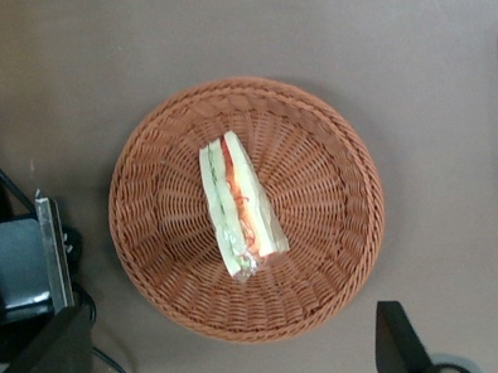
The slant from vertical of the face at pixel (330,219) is 85 deg.
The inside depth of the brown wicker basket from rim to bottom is 4 centimeters.
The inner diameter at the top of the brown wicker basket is 28 centimeters.
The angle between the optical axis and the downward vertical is 17 deg.
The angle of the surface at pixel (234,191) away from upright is 50 deg.
